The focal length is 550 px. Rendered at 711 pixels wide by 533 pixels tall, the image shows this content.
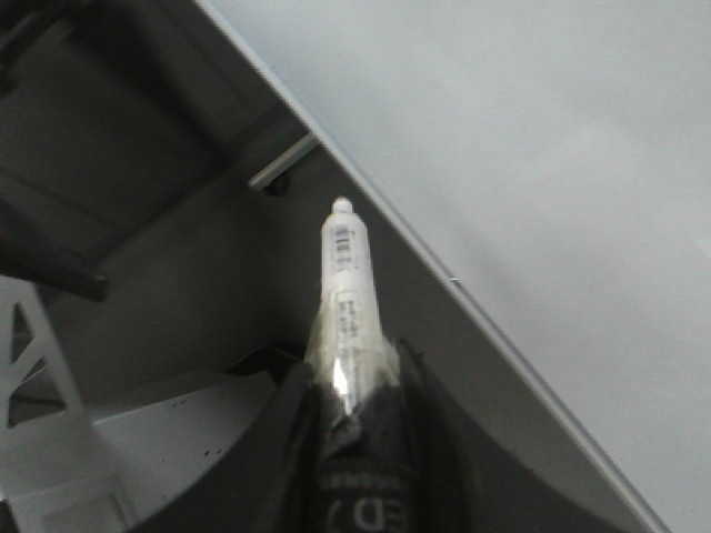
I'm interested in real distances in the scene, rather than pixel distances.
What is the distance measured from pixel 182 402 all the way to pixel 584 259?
60.2 centimetres

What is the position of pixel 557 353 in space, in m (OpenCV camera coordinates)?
(0.136, 0.066, 0.364)

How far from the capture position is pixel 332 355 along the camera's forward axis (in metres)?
0.11

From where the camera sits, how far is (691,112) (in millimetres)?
236

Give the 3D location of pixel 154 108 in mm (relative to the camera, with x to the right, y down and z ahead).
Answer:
(-379, -280, 1061)

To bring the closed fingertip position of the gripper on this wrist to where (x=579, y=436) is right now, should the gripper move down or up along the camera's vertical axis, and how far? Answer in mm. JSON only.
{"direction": "down", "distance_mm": 92}

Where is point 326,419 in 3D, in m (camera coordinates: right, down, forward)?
(-0.004, 0.027, 0.088)

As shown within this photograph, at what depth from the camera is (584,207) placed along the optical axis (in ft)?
0.97

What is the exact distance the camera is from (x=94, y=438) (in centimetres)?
61.2

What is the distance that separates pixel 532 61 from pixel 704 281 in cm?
13.7

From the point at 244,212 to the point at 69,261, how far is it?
1135 millimetres

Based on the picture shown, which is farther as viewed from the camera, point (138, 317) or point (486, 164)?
point (138, 317)

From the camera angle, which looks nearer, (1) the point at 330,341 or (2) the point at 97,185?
(1) the point at 330,341

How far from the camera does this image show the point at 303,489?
0.07 metres

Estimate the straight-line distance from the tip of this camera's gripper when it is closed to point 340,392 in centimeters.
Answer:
2.2

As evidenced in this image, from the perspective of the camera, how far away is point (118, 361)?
4.293 feet

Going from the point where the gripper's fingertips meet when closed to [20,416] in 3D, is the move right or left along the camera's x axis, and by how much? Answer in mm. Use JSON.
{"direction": "left", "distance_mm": 333}

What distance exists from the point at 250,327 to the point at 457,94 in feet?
3.21

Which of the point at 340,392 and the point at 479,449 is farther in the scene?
the point at 340,392

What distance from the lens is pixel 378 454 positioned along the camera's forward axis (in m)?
0.08

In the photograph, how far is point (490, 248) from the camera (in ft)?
1.23

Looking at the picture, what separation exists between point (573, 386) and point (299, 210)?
38.63 inches

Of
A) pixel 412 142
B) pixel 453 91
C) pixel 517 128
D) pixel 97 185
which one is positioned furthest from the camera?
pixel 97 185

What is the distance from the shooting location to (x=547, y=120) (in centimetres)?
29.5

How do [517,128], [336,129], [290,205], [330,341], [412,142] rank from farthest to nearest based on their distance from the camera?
[290,205] → [336,129] → [412,142] → [517,128] → [330,341]

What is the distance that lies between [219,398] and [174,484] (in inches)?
6.92

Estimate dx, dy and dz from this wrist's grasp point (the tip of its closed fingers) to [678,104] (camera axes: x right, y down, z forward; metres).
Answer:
(0.138, -0.096, 0.123)
